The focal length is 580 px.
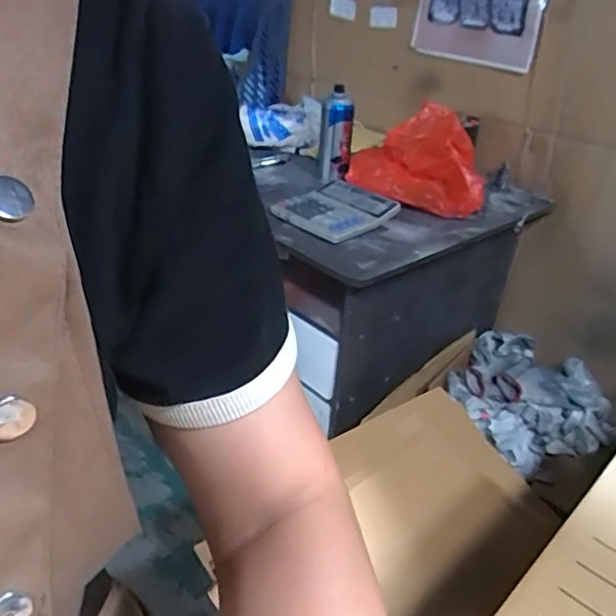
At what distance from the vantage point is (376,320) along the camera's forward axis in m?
1.01

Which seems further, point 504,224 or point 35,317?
point 504,224

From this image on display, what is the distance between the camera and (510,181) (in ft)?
4.48

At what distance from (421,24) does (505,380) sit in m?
0.89

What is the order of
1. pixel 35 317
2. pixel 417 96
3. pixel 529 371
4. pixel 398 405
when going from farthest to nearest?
pixel 417 96
pixel 529 371
pixel 398 405
pixel 35 317

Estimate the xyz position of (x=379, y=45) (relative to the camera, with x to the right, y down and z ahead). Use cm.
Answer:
(19.0, -69.4, 154.4)

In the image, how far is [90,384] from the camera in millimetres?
201

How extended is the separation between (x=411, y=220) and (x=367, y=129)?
579mm

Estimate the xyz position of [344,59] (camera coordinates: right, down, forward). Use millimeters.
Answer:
(103, -702, 1647)

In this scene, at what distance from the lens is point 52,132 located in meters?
0.19

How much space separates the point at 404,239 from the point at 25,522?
90.4 centimetres

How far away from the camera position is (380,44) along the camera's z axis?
5.063 ft

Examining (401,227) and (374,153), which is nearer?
(401,227)

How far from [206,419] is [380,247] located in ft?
2.60

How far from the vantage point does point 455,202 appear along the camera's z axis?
118.0 cm

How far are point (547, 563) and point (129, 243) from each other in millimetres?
433

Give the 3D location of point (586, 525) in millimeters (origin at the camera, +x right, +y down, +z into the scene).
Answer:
(245, 191, 514)

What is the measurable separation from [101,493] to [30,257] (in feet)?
0.30

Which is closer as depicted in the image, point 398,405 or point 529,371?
point 398,405

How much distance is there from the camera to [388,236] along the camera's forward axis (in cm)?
105.9

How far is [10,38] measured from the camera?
18.0 centimetres

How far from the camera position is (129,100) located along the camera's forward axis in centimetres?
20.0

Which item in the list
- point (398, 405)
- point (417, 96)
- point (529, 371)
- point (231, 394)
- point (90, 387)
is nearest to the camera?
point (90, 387)
